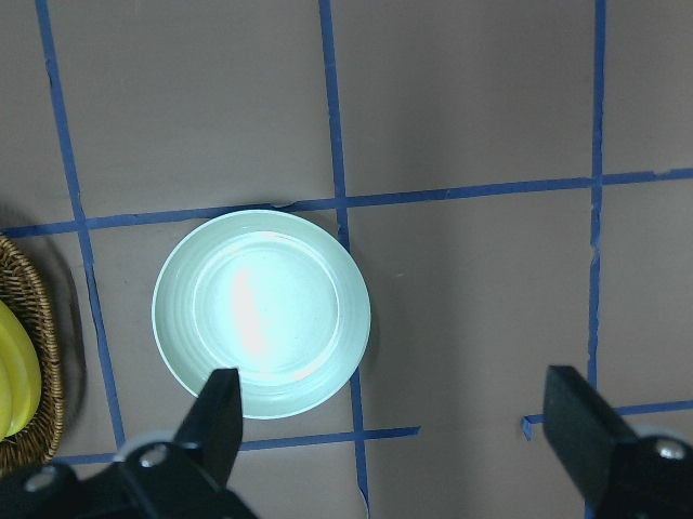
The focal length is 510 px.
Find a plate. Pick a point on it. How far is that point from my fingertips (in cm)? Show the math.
Where the fingertips would meet: at (391, 380), depth: about 15.9 cm
Plate: at (261, 294), depth: about 47.8 cm
Forward = object depth - fingertip depth = 47.8 - 15.9 = 31.9 cm
Right of the fingertips: about -10.0 cm
Down from the fingertips: about -0.4 cm
Total distance = sqrt(forward^2 + right^2 + down^2) = sqrt(31.9^2 + (-10.0)^2 + (-0.4)^2) = 33.4 cm
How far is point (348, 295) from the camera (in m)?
0.472
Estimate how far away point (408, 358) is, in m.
0.501
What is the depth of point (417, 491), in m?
0.532
